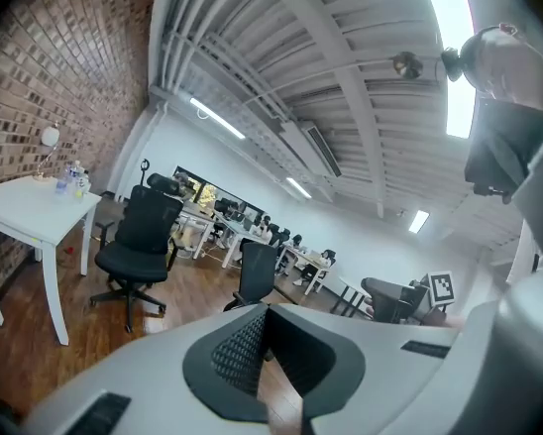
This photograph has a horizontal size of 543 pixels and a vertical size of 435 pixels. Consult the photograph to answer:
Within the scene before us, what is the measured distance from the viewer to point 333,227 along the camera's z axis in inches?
181.97

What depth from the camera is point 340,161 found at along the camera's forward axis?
9.978ft

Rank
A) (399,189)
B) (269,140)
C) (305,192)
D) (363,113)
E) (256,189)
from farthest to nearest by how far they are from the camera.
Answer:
(256,189)
(305,192)
(269,140)
(399,189)
(363,113)

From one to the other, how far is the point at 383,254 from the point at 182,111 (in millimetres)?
5929

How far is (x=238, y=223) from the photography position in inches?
132.05

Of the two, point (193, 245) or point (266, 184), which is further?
point (266, 184)

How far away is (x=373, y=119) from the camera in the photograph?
4.990 feet

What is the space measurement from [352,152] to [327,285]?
3683 millimetres

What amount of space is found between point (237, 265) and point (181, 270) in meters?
1.345

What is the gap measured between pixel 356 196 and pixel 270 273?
162.24 inches

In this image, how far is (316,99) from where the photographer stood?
1760 millimetres

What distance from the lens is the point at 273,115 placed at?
2096 mm

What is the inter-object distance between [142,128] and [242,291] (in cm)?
395.8

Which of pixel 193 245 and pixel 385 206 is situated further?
pixel 385 206

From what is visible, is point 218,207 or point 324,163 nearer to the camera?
point 324,163

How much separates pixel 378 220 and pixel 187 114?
17.987 ft

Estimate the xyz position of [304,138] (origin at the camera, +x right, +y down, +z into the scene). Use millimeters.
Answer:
(561, -1343, 2345)

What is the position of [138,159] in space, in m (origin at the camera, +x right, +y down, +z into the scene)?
(-2.855, -1.301, 2.461)

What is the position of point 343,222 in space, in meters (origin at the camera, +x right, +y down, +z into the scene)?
(2.283, 0.143, 4.486)

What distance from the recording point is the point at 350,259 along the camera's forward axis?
400.3cm

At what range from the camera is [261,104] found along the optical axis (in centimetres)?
198.4

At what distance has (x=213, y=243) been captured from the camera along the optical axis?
3.568 m

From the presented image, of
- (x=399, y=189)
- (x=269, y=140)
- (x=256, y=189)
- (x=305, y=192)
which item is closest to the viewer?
(x=399, y=189)
